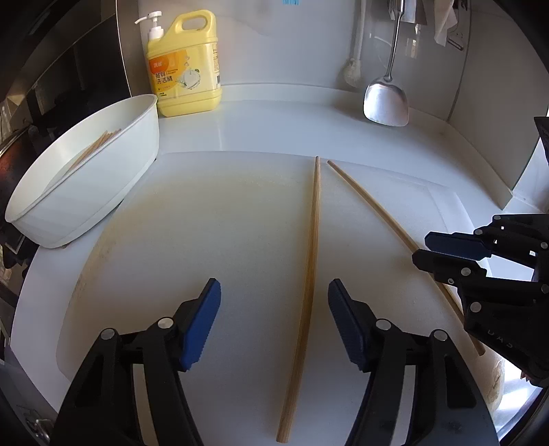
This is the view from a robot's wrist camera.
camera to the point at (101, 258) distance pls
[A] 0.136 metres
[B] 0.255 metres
[A] 0.136 metres

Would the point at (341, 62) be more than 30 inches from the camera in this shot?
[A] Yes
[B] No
[B] No

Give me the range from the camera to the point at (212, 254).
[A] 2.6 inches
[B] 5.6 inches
[B] 5.6 inches

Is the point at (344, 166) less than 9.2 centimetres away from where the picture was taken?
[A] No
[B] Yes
[A] No

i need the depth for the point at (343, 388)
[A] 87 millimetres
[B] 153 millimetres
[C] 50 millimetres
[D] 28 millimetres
[A] 87 millimetres

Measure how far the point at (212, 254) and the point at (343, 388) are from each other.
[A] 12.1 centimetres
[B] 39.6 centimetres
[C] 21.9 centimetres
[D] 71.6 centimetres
[A] 12.1 centimetres

